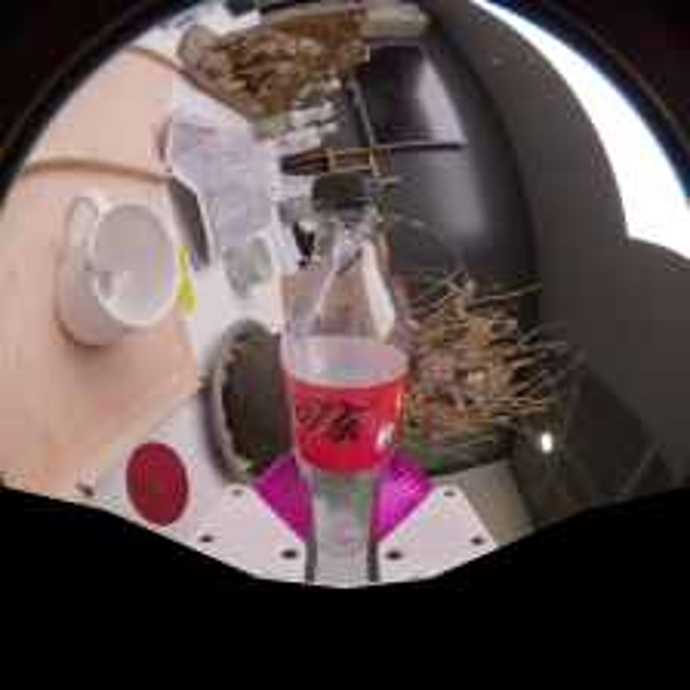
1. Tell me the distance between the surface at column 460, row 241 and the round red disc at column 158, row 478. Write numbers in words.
Two thousand five hundred eighteen millimetres
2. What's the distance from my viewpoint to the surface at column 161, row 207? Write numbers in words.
Two hundred thirty-nine millimetres
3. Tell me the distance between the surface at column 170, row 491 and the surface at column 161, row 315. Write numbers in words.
One hundred eighty-six millimetres
